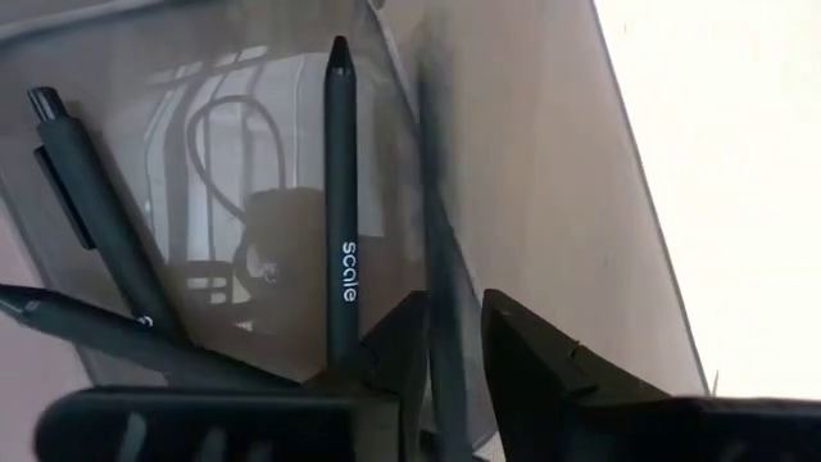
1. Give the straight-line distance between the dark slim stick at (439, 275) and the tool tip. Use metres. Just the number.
0.04
